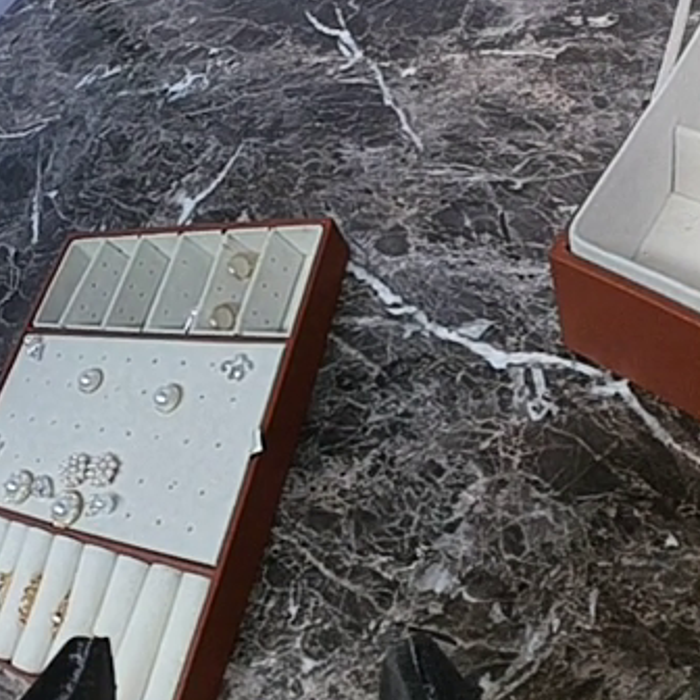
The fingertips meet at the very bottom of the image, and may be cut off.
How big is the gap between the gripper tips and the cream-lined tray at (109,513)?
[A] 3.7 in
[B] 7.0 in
B
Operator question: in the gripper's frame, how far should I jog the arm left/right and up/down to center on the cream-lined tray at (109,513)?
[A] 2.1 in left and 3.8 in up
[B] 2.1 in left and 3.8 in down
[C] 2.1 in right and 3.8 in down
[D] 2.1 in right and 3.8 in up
B
